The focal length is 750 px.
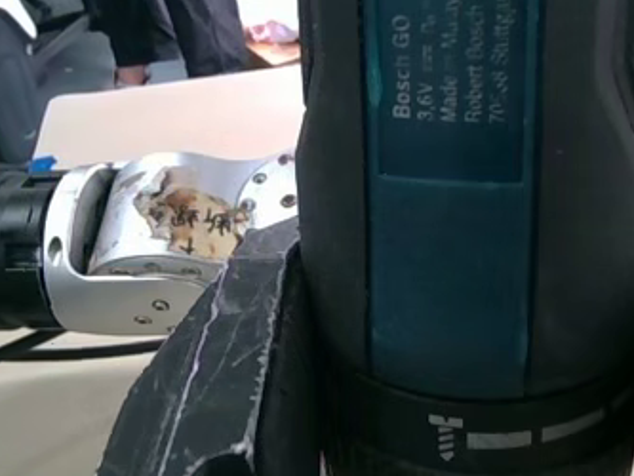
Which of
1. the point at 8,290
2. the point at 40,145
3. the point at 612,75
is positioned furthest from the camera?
the point at 40,145

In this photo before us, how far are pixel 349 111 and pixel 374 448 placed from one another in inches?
1.38

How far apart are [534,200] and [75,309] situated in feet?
0.719

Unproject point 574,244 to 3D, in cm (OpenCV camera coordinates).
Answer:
(2.2, 0.1, 6.3)

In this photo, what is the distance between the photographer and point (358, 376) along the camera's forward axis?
2.95 inches

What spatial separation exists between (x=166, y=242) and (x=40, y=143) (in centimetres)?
34.1

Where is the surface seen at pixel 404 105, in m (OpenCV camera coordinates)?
(0.007, -0.011, 0.062)

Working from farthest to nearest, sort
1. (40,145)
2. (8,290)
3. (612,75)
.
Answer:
(40,145), (8,290), (612,75)

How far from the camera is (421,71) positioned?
6.1cm

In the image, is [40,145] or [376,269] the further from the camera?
[40,145]

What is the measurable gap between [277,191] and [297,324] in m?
0.183

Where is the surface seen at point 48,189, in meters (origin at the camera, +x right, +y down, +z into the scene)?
(-0.088, -0.017, 0.258)

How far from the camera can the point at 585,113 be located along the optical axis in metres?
0.059

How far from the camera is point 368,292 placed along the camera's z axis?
70 mm

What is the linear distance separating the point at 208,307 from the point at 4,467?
0.935ft

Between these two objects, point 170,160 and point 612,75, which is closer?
point 612,75

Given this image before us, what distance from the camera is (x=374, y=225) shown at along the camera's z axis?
67 millimetres

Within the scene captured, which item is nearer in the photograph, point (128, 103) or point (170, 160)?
point (170, 160)

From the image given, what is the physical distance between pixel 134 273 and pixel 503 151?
0.662 feet

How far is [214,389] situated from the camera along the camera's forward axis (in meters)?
0.064

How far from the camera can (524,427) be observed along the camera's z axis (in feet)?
0.232

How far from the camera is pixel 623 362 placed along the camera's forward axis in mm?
71

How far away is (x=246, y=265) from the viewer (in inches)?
3.04
